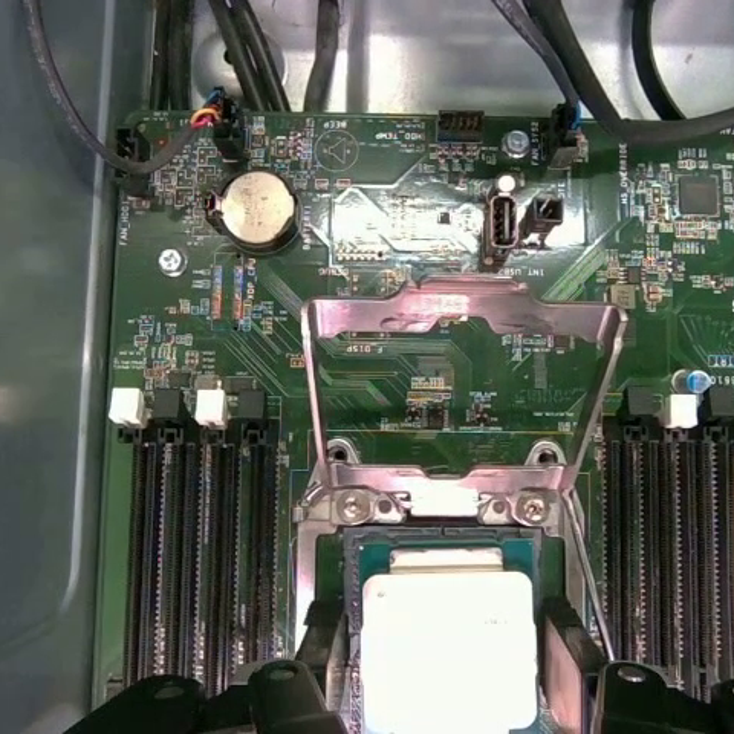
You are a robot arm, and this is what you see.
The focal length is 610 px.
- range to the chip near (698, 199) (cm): 17.0
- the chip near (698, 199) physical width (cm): 1.1
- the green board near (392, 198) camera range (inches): 6.7
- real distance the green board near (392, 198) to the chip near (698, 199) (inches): 3.4
